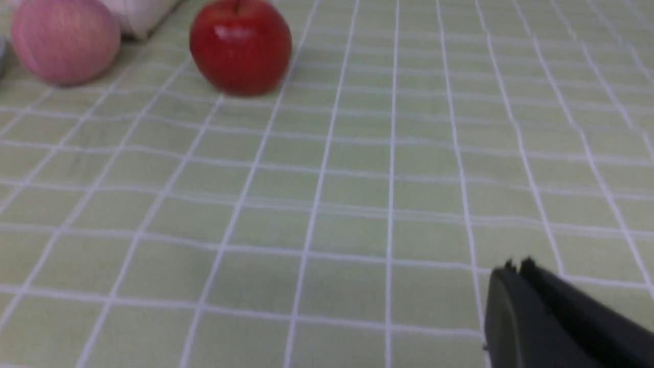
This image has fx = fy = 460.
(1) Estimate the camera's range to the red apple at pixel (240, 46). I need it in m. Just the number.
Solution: 0.348
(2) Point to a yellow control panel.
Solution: Yellow control panel not visible
